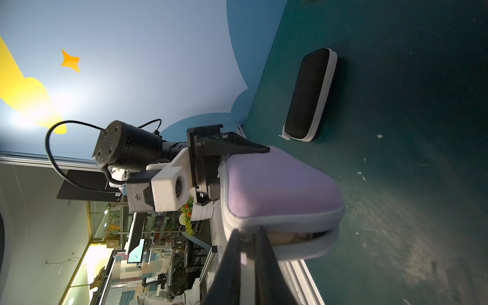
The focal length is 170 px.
Operator: narrower than 3.5 cm, the black sleeve located at (309, 94)?
A. No
B. Yes
Robot: A. No
